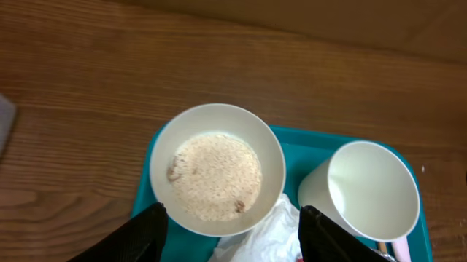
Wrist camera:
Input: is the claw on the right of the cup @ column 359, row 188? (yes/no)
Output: No.
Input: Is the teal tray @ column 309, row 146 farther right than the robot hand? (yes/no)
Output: Yes.
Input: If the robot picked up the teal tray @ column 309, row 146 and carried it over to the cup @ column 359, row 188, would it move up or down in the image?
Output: Down.
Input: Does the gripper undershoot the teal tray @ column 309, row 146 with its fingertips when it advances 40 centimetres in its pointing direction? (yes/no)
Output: No.
